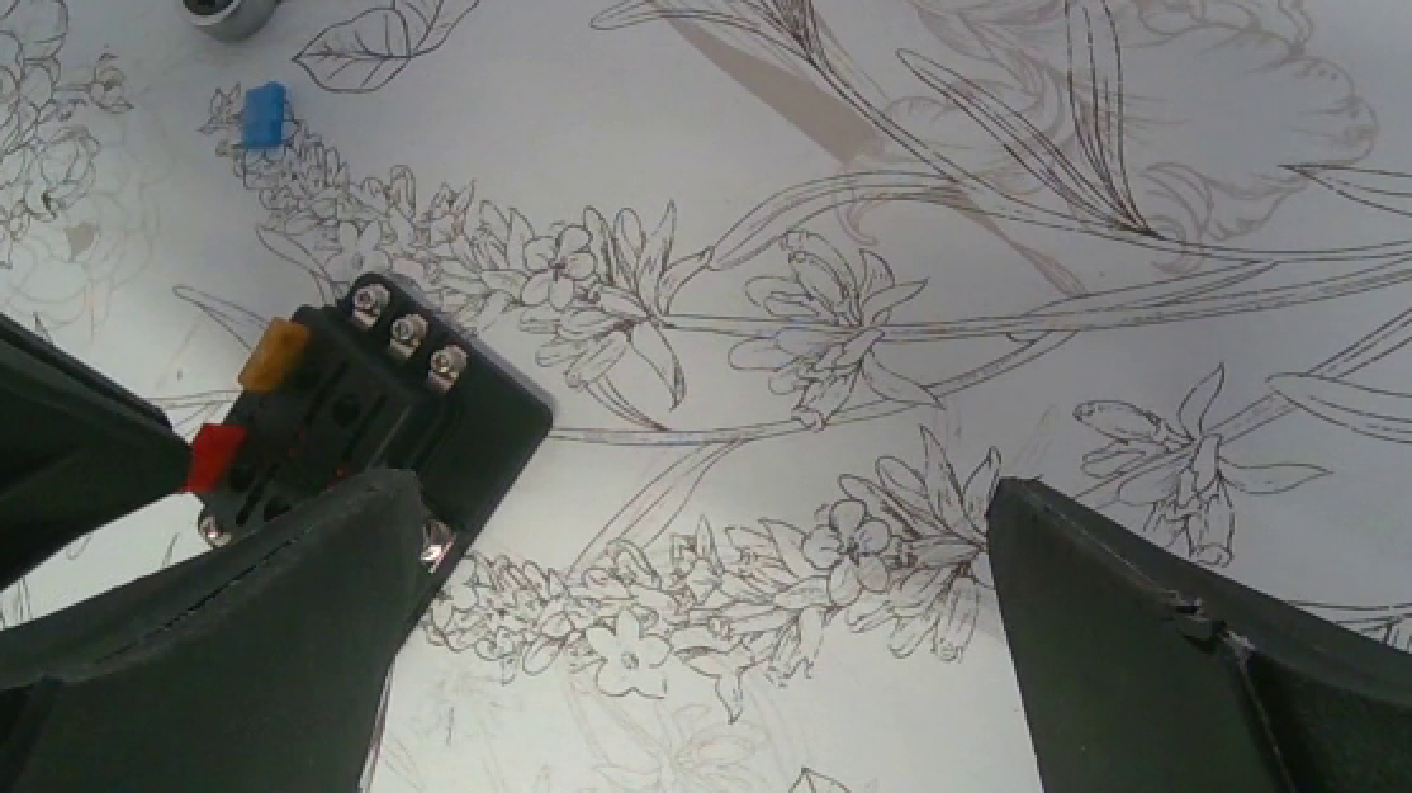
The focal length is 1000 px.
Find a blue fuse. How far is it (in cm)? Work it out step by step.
Location: (267, 100)
Edge pixels: (263, 84), (263, 148)
Apparent size = 148 - 84 = 64 px
True size ≈ 1.9 cm
Distance = focal length * true size / apparent size = 1000 * 1.9 / 64 = 29.7 cm
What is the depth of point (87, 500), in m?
0.205
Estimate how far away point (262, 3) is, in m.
0.295
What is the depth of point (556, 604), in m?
0.237
